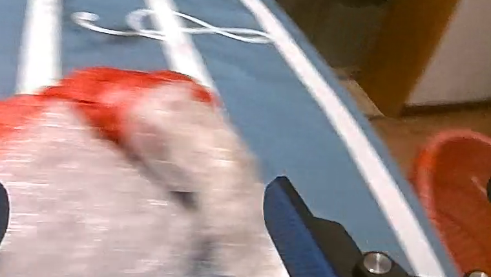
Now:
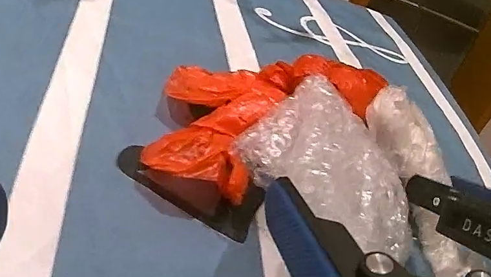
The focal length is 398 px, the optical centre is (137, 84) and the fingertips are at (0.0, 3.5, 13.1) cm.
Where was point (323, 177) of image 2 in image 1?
[26, 229]
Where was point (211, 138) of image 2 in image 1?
out of view
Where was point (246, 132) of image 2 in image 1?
out of view
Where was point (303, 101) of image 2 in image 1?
[29, 134]
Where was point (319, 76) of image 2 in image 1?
[59, 99]
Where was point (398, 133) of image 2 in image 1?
[170, 141]
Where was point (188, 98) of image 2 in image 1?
out of view
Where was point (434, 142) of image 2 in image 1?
[234, 146]
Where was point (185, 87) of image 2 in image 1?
out of view
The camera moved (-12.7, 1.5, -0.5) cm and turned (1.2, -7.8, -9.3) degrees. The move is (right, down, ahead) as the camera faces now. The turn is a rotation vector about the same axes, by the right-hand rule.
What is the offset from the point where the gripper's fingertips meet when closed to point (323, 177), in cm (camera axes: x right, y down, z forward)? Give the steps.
Same point in image 1: (26, 229)
Lens distortion: too large to triangulate
Depth by eye ≈ 17.0 cm
Right of the camera ≈ 8.8 cm
Down from the camera ≈ 4.4 cm
Offset = (right, down, depth) - fingertips = (8.8, 4.4, 17.0) - (0.0, 3.5, 13.1) = (8.8, 0.9, 3.9) cm
Between the fingers? no
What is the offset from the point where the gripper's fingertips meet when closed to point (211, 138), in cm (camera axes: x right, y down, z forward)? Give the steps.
Same point in image 1: out of view, so can't triangulate
Depth by eye ≈ 21.9 cm
Right of the camera = (x - centre x) * depth / focal length = (211 - 137) * 21.9 / 398 = 4.1 cm
Down from the camera = (y - centre y) * depth / focal length = (138 - 84) * 21.9 / 398 = 3.0 cm
Offset = (right, down, depth) - fingertips = (4.1, 3.0, 21.9) - (0.0, 3.5, 13.1) = (4.1, -0.5, 8.8) cm
Between the fingers? no
